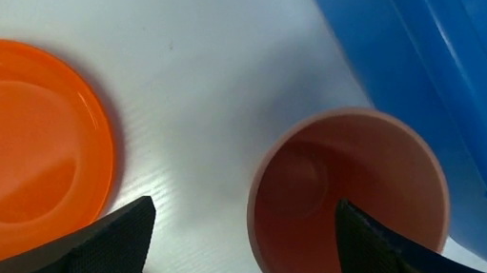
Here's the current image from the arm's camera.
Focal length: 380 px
Operator: Check whether the small orange round plate @ column 33, row 141 lies right of the TCP. Answer yes or no.
Robot: no
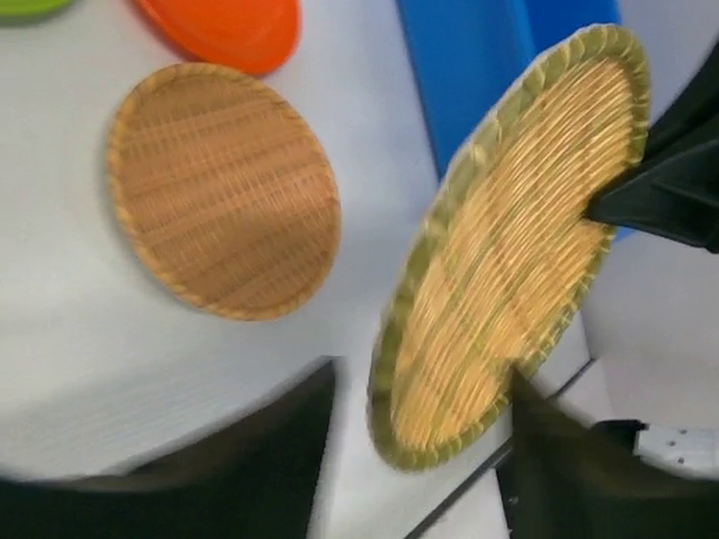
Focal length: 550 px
Operator: Check whether the orange plate @ column 233, row 15 lies right of the TCP. Answer yes or no.
Robot: no
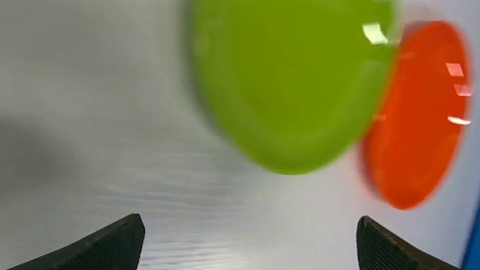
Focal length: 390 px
Operator: Check whether the orange plate @ column 413, row 139 lies right of the TCP. Answer yes or no.
Robot: yes
